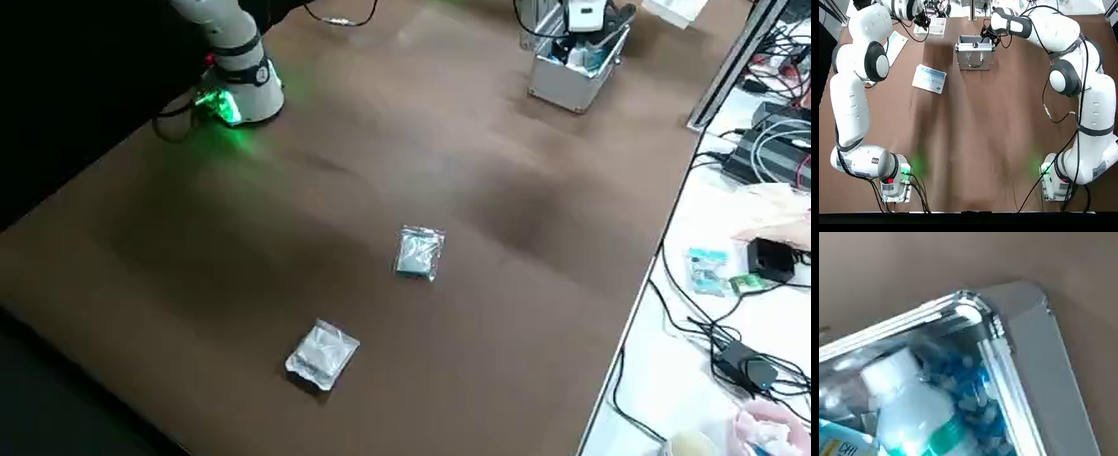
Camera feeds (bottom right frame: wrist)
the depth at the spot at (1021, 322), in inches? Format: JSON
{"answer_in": 6.5}
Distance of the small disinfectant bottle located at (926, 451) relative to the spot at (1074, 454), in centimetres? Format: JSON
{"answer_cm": 7.4}
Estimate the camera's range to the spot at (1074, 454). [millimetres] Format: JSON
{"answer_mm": 184}
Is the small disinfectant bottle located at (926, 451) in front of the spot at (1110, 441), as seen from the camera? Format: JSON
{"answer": true}
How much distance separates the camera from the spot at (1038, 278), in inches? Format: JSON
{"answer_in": 9.9}
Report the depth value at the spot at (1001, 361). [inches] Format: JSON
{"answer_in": 5.5}
